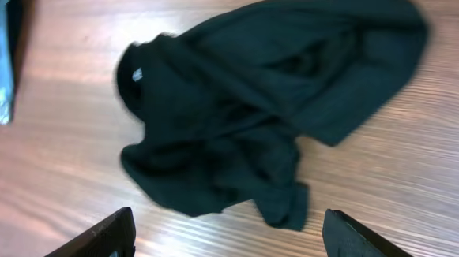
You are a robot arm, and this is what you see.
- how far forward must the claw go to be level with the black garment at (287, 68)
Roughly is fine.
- 9 in.
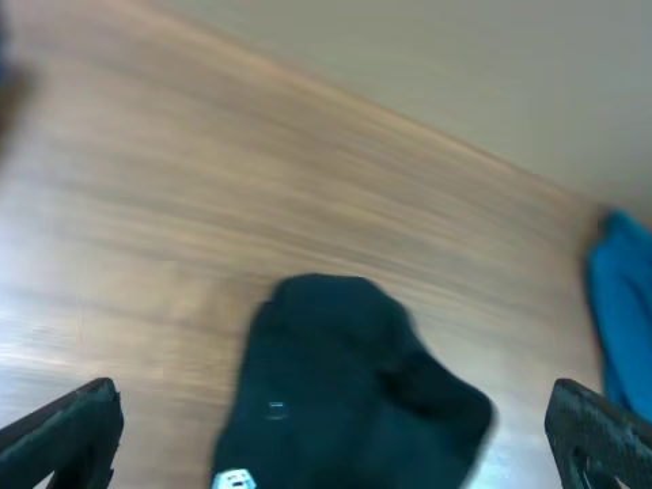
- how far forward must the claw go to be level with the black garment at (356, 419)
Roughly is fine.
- 6 in.
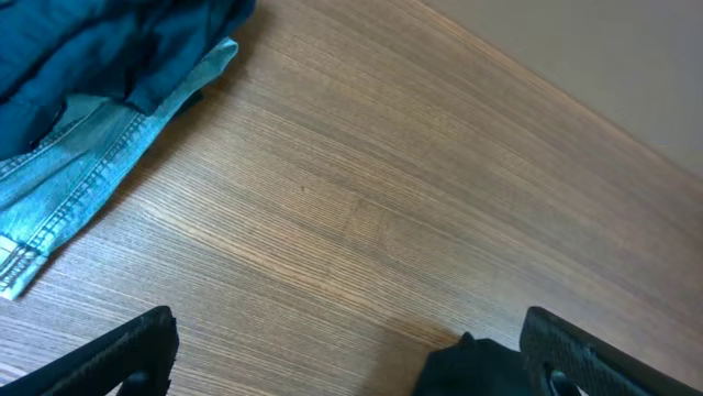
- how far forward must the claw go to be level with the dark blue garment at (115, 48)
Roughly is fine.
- 7 in.
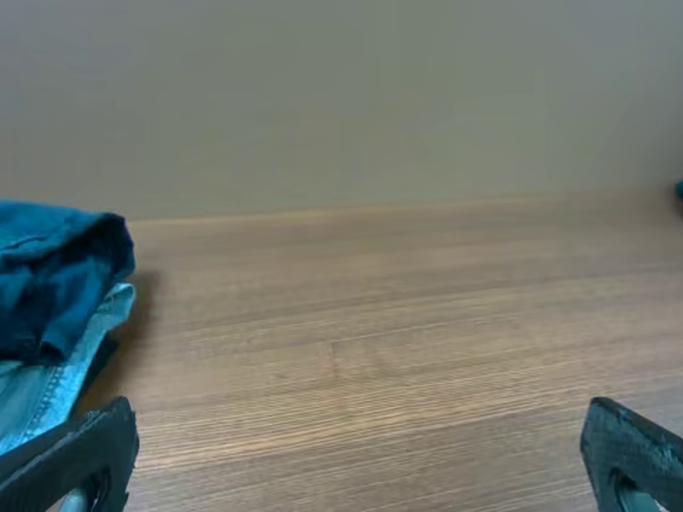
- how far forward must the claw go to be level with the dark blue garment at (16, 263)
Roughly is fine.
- 8 in.
